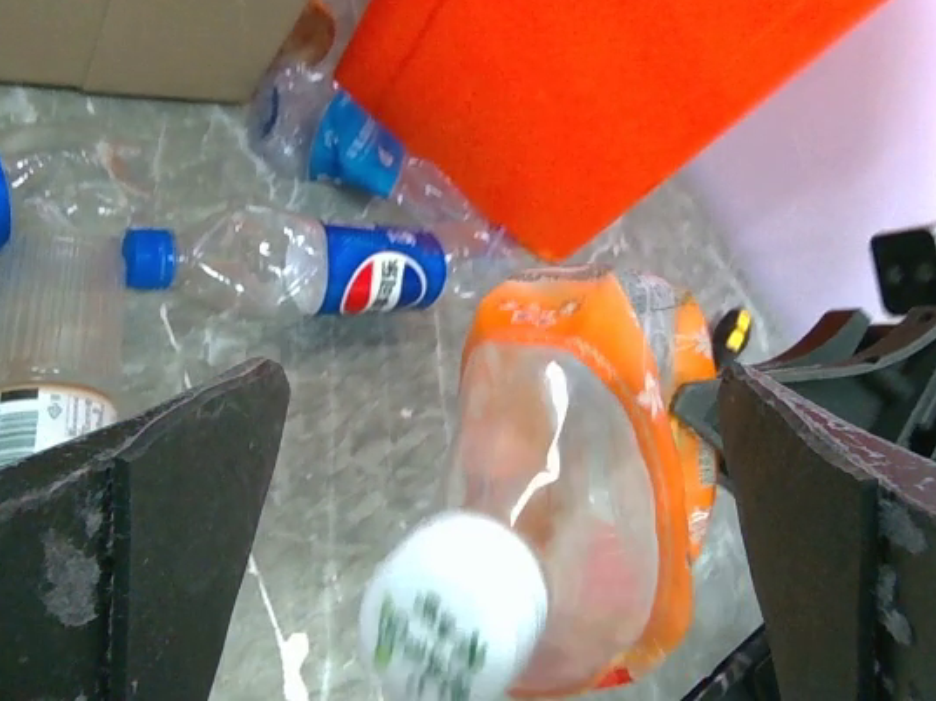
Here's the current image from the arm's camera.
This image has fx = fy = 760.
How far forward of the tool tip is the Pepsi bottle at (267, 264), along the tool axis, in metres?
0.177 metres

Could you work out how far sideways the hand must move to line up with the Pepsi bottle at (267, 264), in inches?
left 5.3 inches

